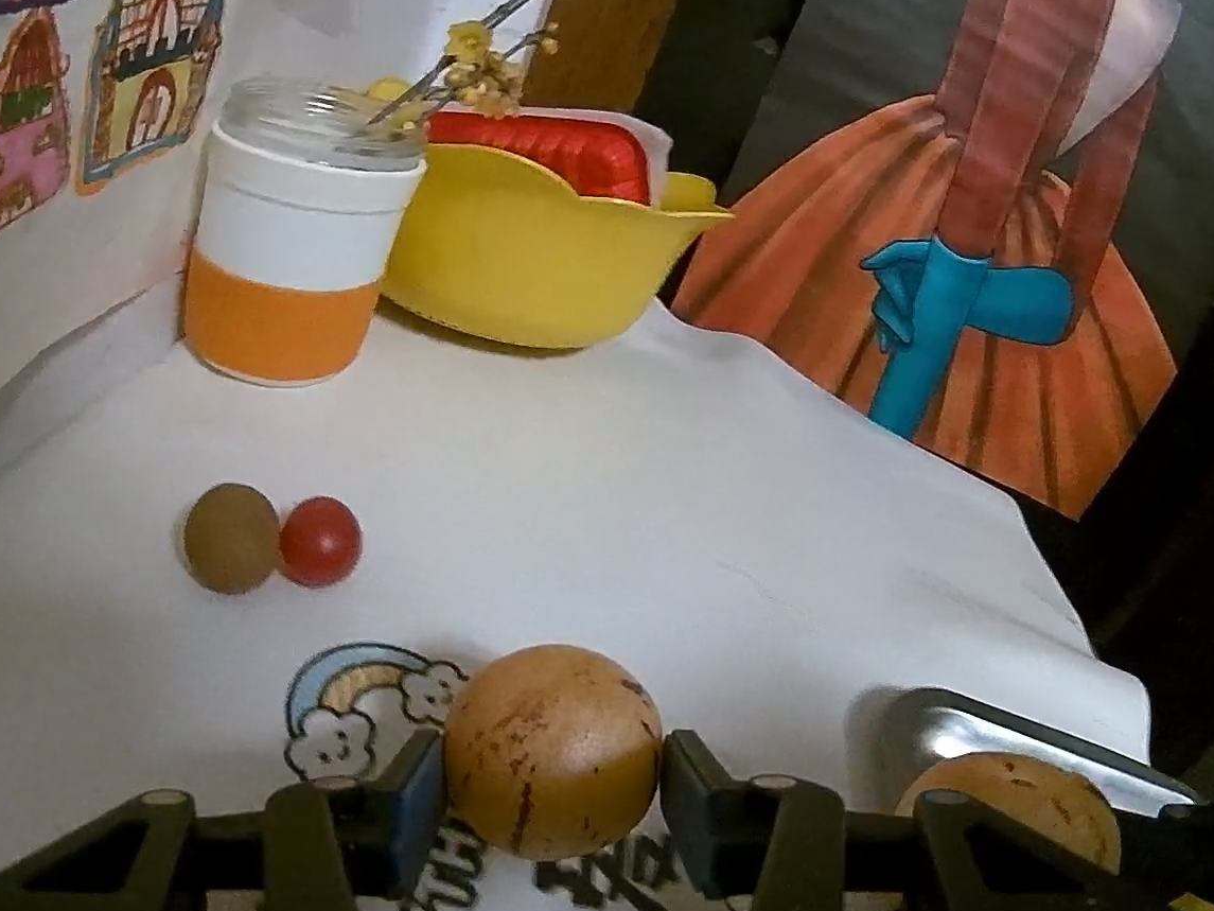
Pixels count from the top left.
Operator: Please estimate how far the yellow bowl at pixel column 502, row 251 lies from the jar at pixel column 308, row 190. Report lengths in centimetres. Number only.
Robot: 10.3
Operator: How wide is the red tomato, so I know how far to open the claw? Report lengths in centimetres. Number only.
Robot: 2.2
